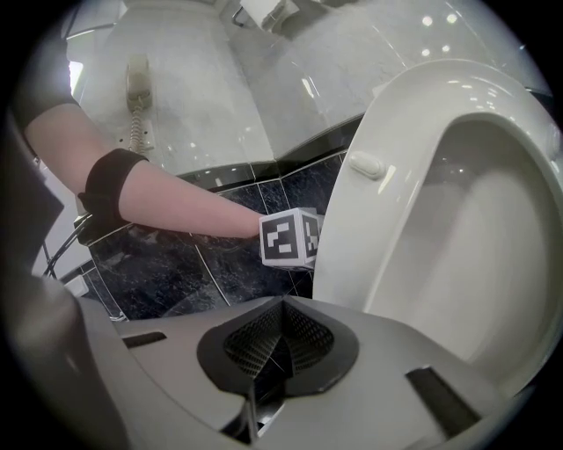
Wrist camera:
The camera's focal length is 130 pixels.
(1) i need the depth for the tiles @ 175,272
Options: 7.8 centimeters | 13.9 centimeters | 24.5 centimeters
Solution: 24.5 centimeters
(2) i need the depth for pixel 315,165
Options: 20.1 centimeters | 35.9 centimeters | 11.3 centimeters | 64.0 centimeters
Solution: 35.9 centimeters
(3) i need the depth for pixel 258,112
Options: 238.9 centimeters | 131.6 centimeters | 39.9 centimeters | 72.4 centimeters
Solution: 39.9 centimeters
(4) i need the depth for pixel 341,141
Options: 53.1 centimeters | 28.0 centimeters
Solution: 28.0 centimeters
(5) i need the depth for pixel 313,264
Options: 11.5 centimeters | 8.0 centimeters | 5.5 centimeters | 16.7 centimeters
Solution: 16.7 centimeters
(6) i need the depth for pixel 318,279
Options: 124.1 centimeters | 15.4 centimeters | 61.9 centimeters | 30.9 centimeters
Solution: 15.4 centimeters
